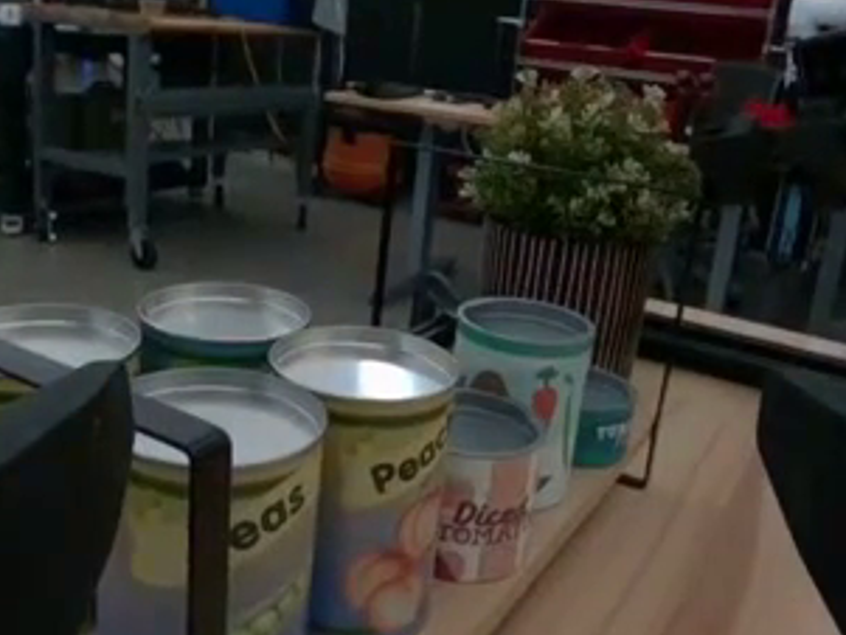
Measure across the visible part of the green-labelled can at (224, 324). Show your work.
True span ~ 6.4 cm
Endpoints: (142, 329), (308, 320)
Span in the image = sqrt((308 - 142)**2 + (329 - 320)**2) = 166 px
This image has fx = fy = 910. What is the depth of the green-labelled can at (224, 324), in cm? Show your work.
Depth = focal length * true span / span in the image = 910 * 6.4 / 166 = 35.1 cm
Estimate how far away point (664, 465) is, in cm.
57.9
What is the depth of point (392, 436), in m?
0.302
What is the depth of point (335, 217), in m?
4.359
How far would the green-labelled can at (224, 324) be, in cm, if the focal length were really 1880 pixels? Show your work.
Depth = focal length * true span / span in the image = 1880 * 6.4 / 166 = 72.5 cm
